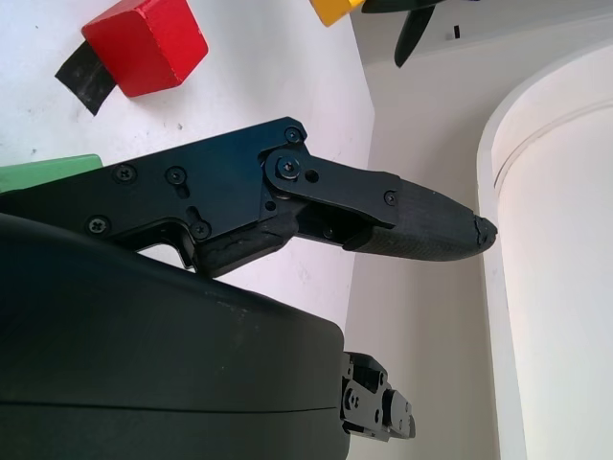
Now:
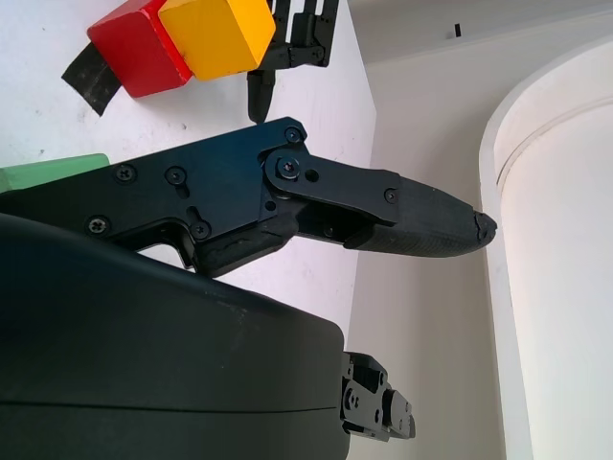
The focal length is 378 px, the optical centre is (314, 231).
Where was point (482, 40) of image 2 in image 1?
[481, 42]
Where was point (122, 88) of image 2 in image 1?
[116, 87]
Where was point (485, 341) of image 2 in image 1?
[481, 344]
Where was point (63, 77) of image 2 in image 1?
[57, 75]
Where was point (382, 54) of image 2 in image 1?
[381, 55]
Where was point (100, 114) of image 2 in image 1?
[94, 114]
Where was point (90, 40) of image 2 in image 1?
[85, 39]
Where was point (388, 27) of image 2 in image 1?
[387, 28]
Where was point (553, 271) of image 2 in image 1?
[549, 274]
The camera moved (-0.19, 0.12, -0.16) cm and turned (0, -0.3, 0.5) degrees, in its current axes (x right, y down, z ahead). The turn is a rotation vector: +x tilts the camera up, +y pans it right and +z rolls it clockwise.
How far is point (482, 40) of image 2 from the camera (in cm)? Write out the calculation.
Match in image 1: (481, 42)
Lens distortion: small
With the camera's turn undone = (481, 42) rotated by (0, 0.3, -0.5) degrees = (482, 40)
Parallax in x = 482 - 482 = 0 px, too small to triangulate
Depth ≈ 105.8 cm
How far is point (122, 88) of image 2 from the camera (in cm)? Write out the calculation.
Match in image 1: (116, 87)
Lens distortion: small
With the camera's turn undone = (116, 87) rotated by (0, 0.3, -0.5) degrees = (117, 89)
Parallax in x = 117 - 122 = -5 px, too small to triangulate
Depth ≈ 25.2 cm
